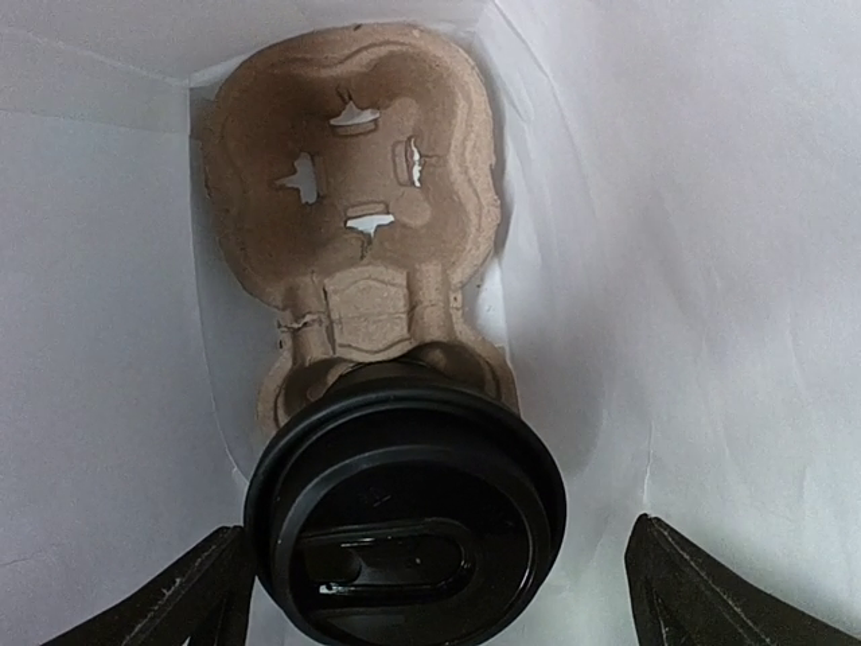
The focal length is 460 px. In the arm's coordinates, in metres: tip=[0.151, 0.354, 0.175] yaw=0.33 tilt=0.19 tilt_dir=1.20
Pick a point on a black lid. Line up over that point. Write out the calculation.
Black lid: at (405, 508)
Spot straight below the gripper: (431, 513)
Offset right in the image ≈ -0.006 m
Offset up in the image ≈ 0.002 m
Image right, in the arm's axes = (cos(yaw), sin(yaw)) = (cos(0.33), sin(0.33)) = (0.946, 0.324)
Image up, in the arm's axes = (-sin(yaw), cos(yaw)) = (-0.324, 0.946)
Move = offset right · image right + offset up · image up = -0.006 · (0.946, 0.324) + 0.002 · (-0.324, 0.946) = (-0.006, 0.000) m
New position = tip + move = (0.151, 0.354) + (-0.006, 0.000) = (0.145, 0.354) m
Distance to move = √((-0.006)² + 0.000²) = 0.006 m
Lined up already (within 0.02 m)? 0.006 < 0.02, so yes
